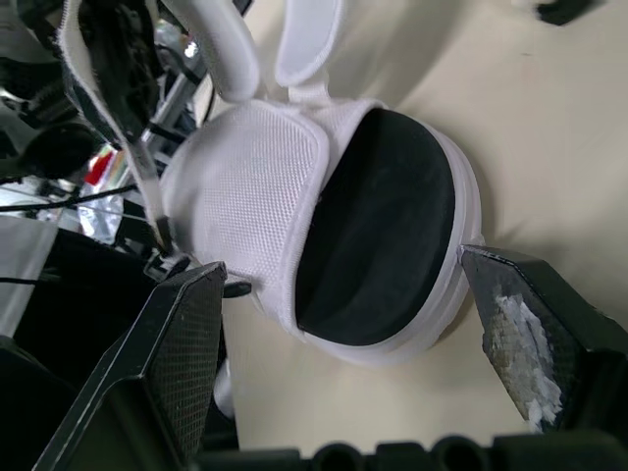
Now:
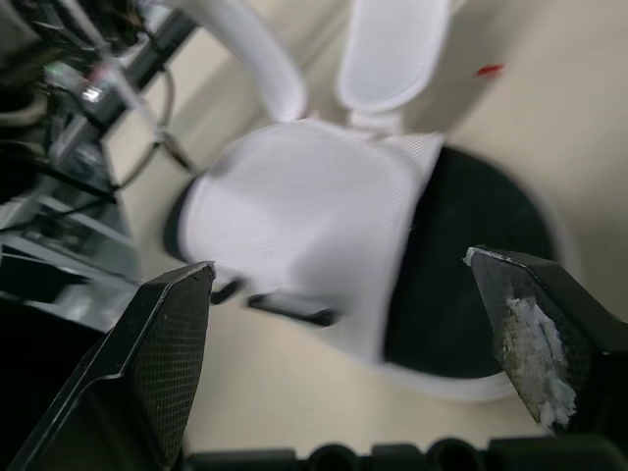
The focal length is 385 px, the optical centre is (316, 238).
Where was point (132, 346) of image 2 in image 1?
on the gripper
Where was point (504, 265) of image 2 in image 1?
on the gripper
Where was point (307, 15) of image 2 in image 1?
out of view
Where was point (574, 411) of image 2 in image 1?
on the gripper
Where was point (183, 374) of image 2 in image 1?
on the gripper
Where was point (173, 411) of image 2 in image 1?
on the gripper
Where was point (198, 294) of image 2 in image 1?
on the gripper
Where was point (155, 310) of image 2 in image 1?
on the gripper
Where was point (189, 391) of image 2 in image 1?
on the gripper
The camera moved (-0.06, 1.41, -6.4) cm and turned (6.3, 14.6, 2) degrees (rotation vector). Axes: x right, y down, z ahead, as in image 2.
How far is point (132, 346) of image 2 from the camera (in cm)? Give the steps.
Same point in image 1: it moves with the camera, so can't triangulate
Estimated depth ≈ 6.2 cm
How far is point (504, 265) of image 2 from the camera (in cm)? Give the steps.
Same point in image 1: it moves with the camera, so can't triangulate
Estimated depth ≈ 8.5 cm
